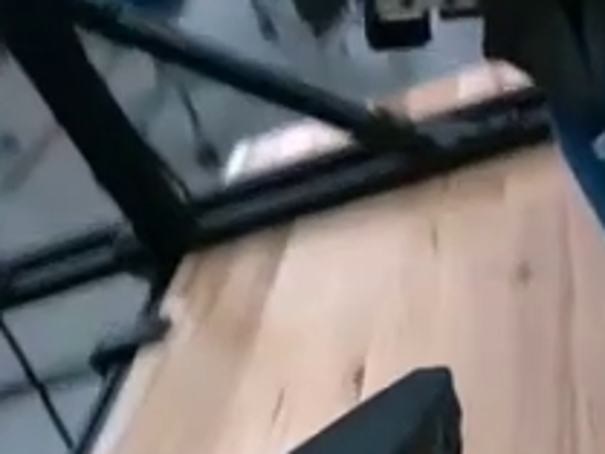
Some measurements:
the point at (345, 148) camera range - 31.2 inches
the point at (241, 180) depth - 32.7 inches
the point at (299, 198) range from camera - 30.4 inches
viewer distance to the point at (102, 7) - 27.3 inches
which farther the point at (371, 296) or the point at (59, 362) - the point at (59, 362)
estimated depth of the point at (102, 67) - 28.6 inches
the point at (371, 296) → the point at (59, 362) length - 10.0 inches
